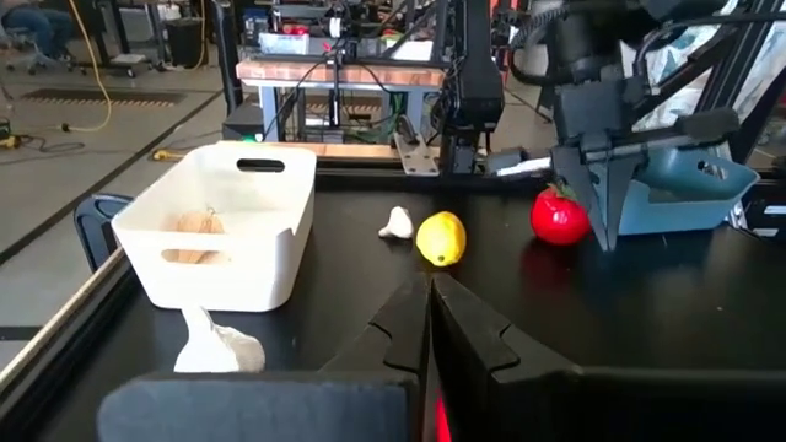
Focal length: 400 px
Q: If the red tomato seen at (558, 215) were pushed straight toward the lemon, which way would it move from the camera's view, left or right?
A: left
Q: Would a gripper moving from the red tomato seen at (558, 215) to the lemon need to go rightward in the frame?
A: no
